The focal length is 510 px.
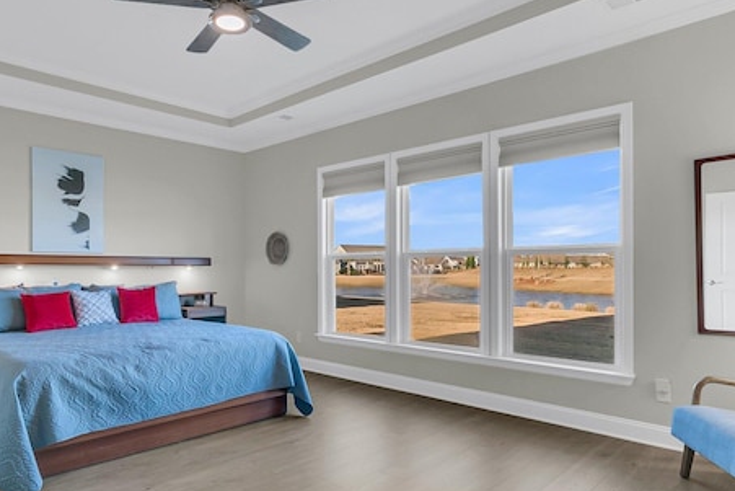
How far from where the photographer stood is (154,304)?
15.7 feet

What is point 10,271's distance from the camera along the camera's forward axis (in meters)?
4.49

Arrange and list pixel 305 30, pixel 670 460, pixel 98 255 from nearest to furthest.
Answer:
pixel 670 460, pixel 305 30, pixel 98 255

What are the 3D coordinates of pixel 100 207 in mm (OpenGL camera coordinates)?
(-2761, 383, -5089)

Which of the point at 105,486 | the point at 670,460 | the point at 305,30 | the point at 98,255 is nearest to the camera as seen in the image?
the point at 105,486

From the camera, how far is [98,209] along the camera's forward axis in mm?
5075

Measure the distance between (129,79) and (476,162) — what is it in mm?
3216

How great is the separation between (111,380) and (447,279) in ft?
9.70

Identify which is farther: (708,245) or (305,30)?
(305,30)

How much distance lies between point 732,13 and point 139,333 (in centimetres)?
450

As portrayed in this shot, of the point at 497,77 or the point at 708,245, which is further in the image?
the point at 497,77

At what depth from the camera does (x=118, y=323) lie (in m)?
4.42

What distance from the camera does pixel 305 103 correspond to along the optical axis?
5022mm

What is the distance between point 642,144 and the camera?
363 centimetres

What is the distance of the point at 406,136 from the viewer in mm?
4937

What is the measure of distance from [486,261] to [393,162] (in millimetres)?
1374

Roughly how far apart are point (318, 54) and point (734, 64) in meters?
2.82

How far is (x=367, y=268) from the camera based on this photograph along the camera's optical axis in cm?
539

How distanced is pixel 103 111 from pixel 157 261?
1.61m

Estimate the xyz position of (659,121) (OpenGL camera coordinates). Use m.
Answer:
(1.88, 0.79, -3.57)

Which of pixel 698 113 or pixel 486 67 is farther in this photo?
pixel 486 67

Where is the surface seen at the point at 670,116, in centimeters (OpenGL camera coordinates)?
(192, 81, -353)

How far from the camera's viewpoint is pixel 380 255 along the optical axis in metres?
5.20
